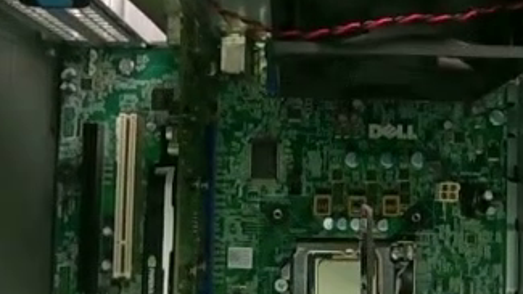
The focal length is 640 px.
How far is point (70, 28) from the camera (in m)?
0.31
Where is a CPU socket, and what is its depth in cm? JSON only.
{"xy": [322, 272], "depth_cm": 34.0}
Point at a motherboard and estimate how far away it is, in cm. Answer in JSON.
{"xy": [214, 191], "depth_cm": 34.0}
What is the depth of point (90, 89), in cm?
34.7
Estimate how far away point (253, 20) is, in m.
0.24
